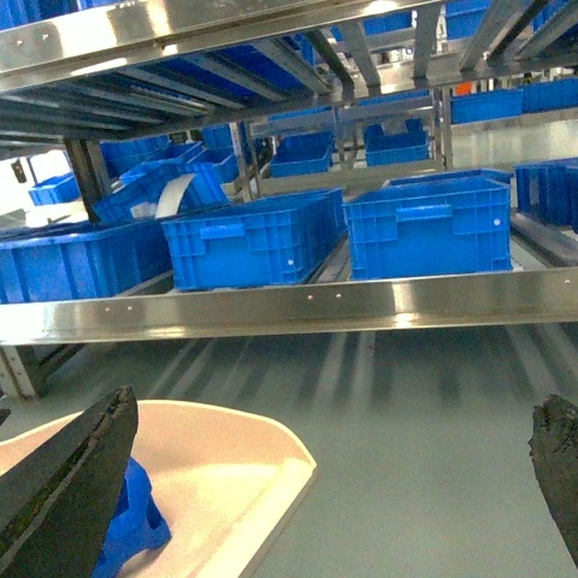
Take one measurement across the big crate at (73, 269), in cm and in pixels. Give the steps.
Physical size: about 16.3 cm
Edges: (70, 232), (77, 299)
Size in pixels = sqrt((77 - 70)^2 + (299 - 232)^2) = 67 px
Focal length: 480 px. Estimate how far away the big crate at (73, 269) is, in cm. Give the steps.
Depth = focal length * physical size / size in pixels = 480 * 16.3 / 67 = 116.8 cm
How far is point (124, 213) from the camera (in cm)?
159.6
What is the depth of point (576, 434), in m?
0.086
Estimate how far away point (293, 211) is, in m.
1.034
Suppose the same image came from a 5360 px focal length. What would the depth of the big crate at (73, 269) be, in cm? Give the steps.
Depth = focal length * physical size / size in pixels = 5360 * 16.3 / 67 = 1304.0 cm
